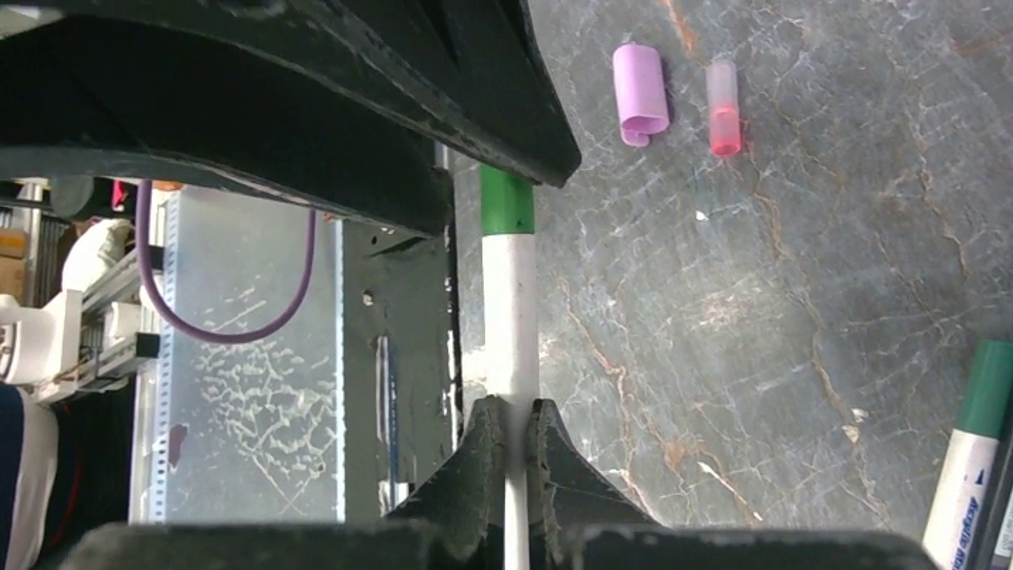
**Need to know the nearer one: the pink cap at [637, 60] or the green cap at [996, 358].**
The green cap

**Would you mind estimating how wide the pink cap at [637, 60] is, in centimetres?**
Around 2.3 cm

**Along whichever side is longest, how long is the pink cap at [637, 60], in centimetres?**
Around 4.5 cm

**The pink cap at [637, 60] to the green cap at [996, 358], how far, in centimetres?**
Around 19.1 cm

